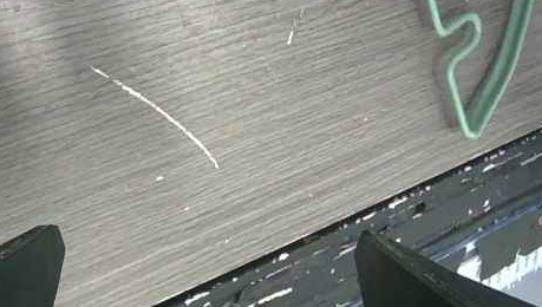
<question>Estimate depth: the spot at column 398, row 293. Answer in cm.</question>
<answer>About 11.7 centimetres</answer>
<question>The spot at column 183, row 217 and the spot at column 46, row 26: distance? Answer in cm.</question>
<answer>About 11.0 centimetres</answer>
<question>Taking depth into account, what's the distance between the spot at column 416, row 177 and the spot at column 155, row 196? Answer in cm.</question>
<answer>About 17.5 centimetres</answer>
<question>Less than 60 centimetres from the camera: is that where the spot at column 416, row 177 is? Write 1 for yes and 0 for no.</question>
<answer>1</answer>
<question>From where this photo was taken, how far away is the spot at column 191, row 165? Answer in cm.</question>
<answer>About 24.5 centimetres</answer>
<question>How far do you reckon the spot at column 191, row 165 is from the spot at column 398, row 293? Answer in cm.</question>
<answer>About 14.7 centimetres</answer>
